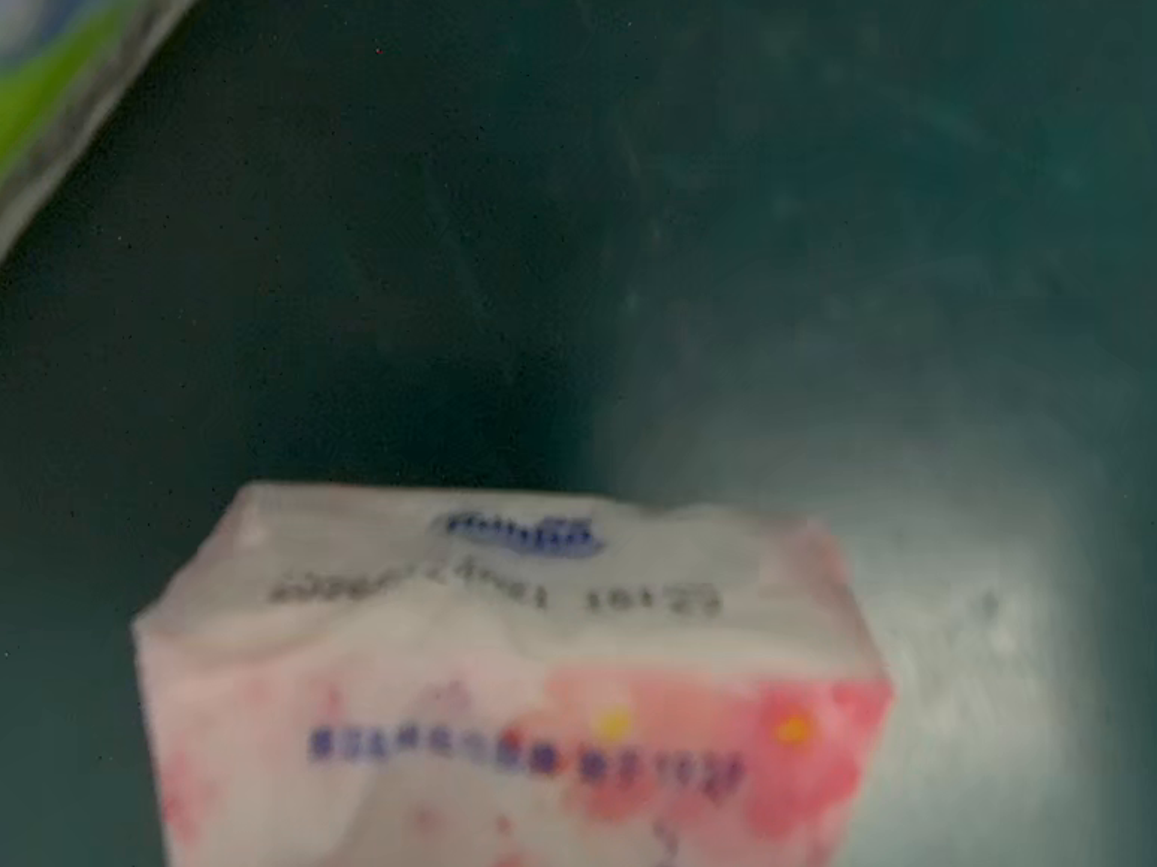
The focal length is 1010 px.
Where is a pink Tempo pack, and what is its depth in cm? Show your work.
Pixel: (514, 721)
Endpoints: (168, 856), (831, 856)
Size in pixels = 831 - 168 = 663 px
Actual size ≈ 4.1 cm
Distance from the camera = focal length · actual size / size in pixels = 1010 · 4.1 / 663 = 6.2 cm
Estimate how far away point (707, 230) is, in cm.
10.6
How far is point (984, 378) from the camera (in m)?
0.11
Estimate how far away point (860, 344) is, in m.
0.11
